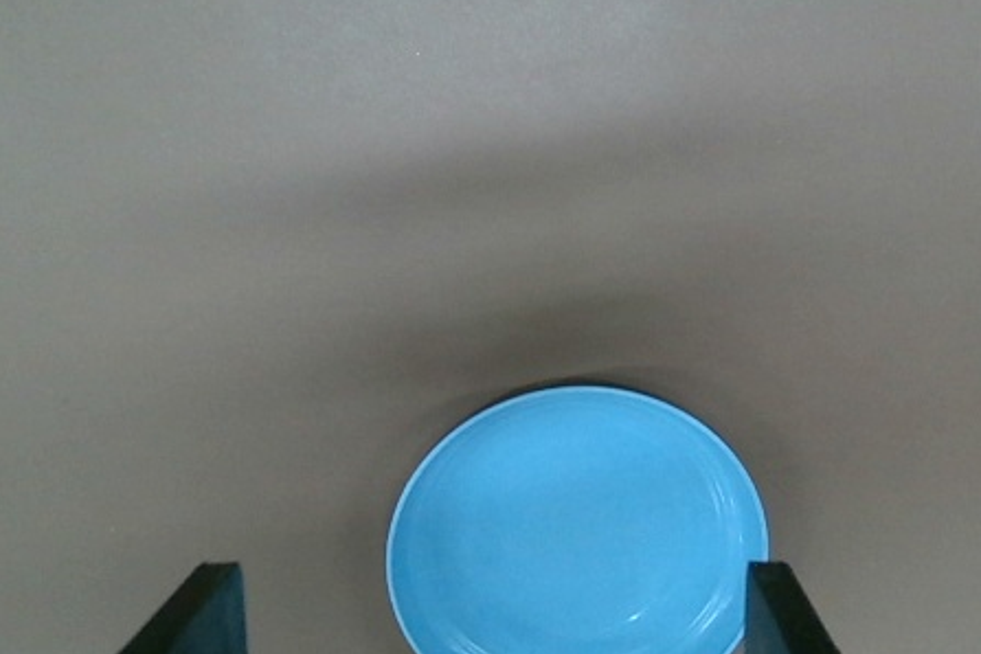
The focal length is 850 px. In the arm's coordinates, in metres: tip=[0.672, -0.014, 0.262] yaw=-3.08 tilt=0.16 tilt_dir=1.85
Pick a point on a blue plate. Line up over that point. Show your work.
Blue plate: at (576, 536)
Spot straight below the gripper: (510, 252)
Error right in the picture ≈ 0.029 m
Error up in the picture ≈ -0.156 m
Picture right, in the arm's axes = (cos(yaw), sin(yaw)) = (cos(-3.08), sin(-3.08)) = (-0.998, -0.062)
Picture up, in the arm's axes = (-sin(yaw), cos(yaw)) = (0.062, -0.998)
Move = error right × picture right + error up × picture up = 0.029 × (-0.998, -0.062) + (-0.156) × (0.062, -0.998) = (-0.039, 0.154) m
Goal = tip + move = (0.672, -0.014) + (-0.039, 0.154) = (0.633, 0.140) m
Distance to move = √((-0.039)² + 0.154²) = 0.159 m
Lined up to begin with (within 0.02 m)? 0.159 ≥ 0.02, so no
